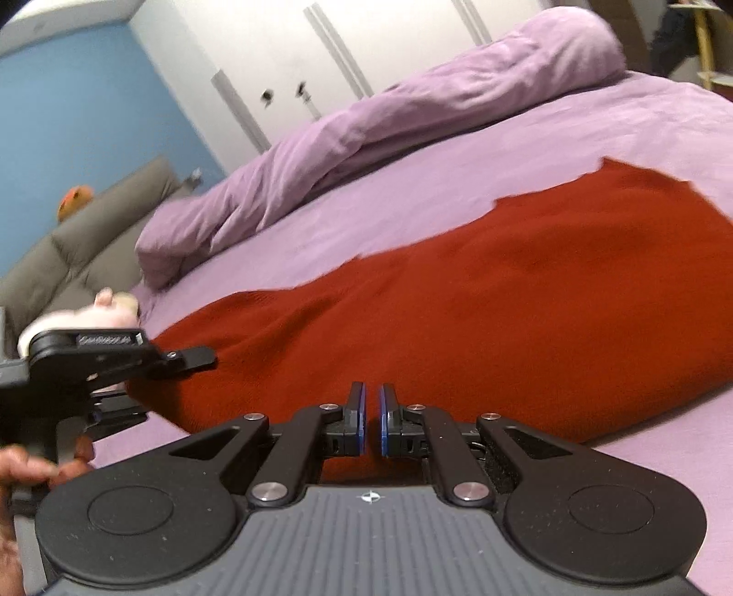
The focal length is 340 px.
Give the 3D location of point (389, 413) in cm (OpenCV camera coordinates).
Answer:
(0.6, 3.2, 10.5)

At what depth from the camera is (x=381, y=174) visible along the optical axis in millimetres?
663

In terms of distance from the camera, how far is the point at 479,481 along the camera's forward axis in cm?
5.8

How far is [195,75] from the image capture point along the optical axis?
168.8cm

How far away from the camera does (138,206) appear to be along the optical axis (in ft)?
4.251

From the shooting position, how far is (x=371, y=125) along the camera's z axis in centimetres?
67.4

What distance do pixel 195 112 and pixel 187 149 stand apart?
0.314 meters

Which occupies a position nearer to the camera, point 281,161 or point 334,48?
point 281,161

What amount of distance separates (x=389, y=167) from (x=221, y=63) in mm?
1920

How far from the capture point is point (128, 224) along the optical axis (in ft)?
4.116

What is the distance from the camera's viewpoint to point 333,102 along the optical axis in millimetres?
1773

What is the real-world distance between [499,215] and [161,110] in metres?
2.465

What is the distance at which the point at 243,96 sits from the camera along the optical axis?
5.893ft

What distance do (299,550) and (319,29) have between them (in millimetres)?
2212

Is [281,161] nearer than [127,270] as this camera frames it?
Yes

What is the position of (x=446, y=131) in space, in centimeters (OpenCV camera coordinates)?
(16.3, -39.1, 65.2)

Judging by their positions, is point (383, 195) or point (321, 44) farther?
point (321, 44)

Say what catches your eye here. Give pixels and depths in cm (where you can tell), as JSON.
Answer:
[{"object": "grey sofa", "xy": [92, 220], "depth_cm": 107.1}, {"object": "purple bed cover", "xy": [572, 142], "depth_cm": 35.8}, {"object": "rolled purple duvet", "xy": [366, 137], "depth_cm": 69.8}, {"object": "pink plush toy", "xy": [92, 316], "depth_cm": 52.3}, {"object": "rust-red knit garment", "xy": [504, 293]}]
